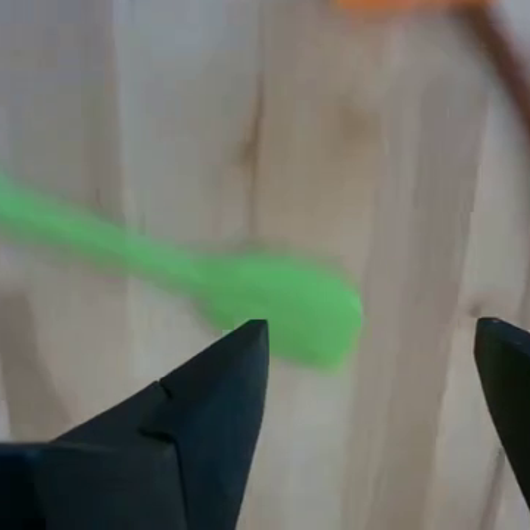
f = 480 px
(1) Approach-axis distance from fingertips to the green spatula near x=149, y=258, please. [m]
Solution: ~0.066 m
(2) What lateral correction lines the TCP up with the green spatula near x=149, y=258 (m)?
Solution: 0.078 m left
